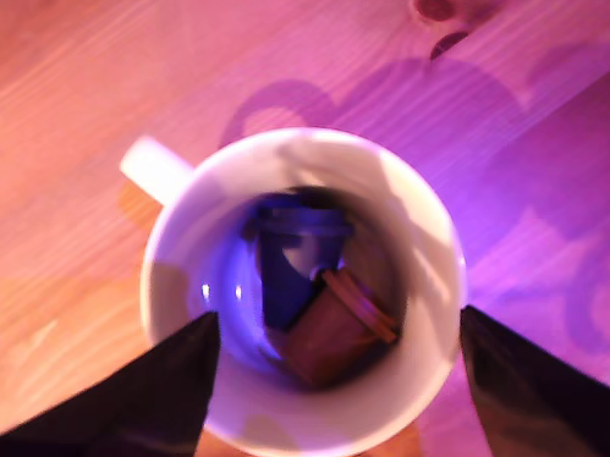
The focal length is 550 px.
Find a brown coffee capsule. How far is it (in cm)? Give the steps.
Position in the image: (342, 324)
Edges: (287, 363), (372, 295)
Size in the image = sqrt((372 - 287)^2 + (363 - 295)^2) = 109 px
Real size ≈ 3.6 cm
Distance = focal length * real size / size in the image = 550 * 3.6 / 109 = 18.2 cm
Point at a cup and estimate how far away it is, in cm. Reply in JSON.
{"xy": [198, 269], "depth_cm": 16.9}
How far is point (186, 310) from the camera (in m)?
0.155
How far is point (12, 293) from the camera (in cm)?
21.6
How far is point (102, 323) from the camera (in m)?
0.215
